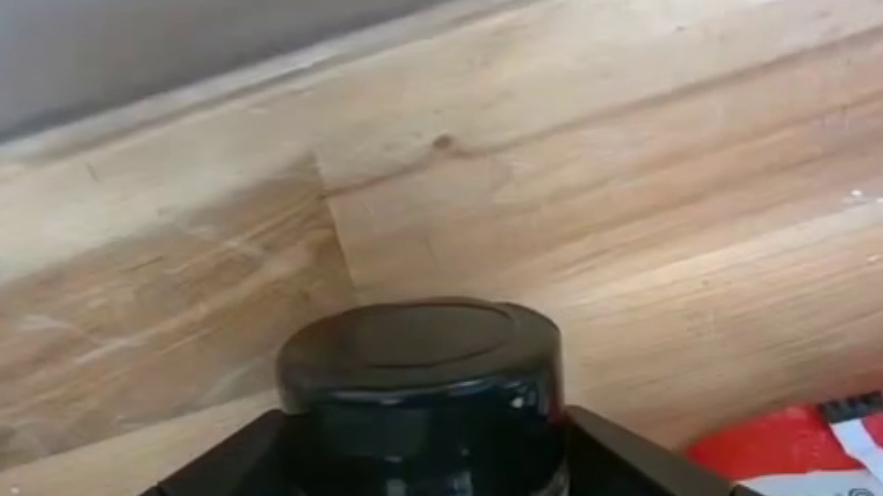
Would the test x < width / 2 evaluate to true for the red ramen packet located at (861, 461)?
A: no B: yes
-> A: no
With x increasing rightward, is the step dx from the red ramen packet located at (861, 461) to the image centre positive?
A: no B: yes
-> A: no
